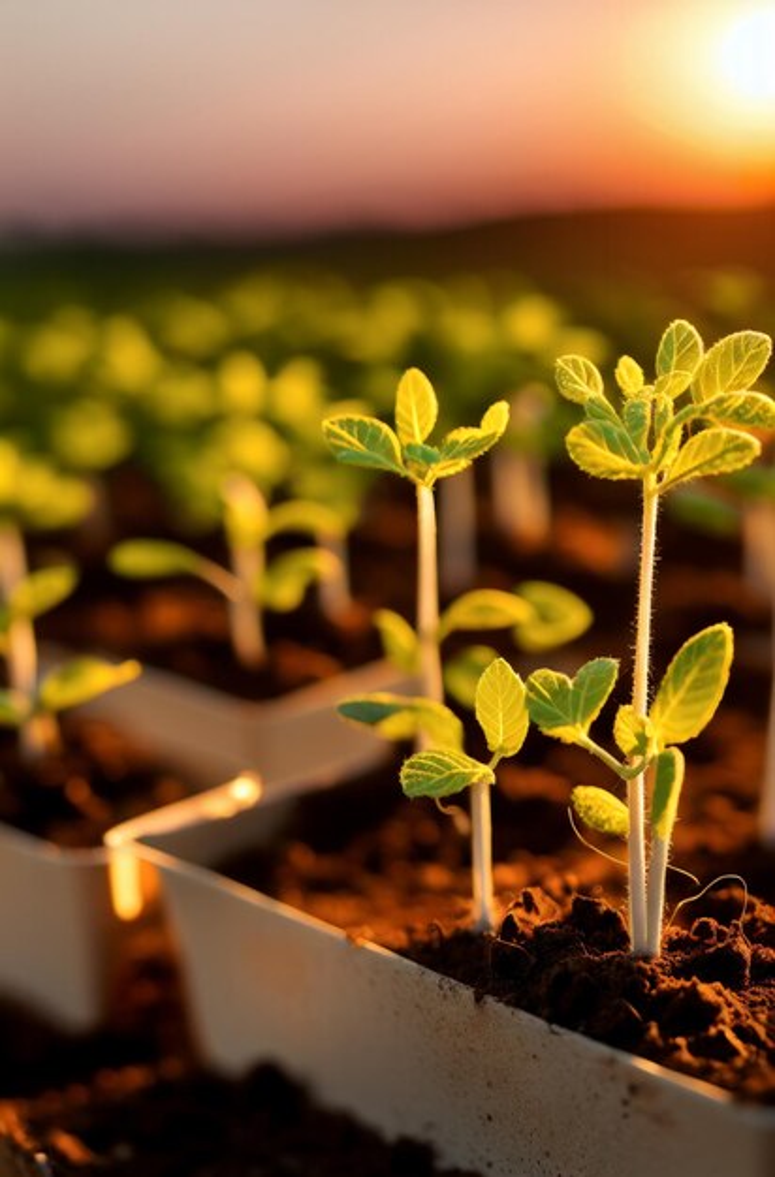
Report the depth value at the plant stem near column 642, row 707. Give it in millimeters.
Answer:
471 millimeters.
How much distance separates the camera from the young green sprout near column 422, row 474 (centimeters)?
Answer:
50.2 centimeters.
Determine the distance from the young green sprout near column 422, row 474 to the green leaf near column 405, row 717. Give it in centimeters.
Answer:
5.9 centimeters.
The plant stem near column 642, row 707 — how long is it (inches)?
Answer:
3.9 inches.
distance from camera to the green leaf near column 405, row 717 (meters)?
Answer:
0.527 meters.
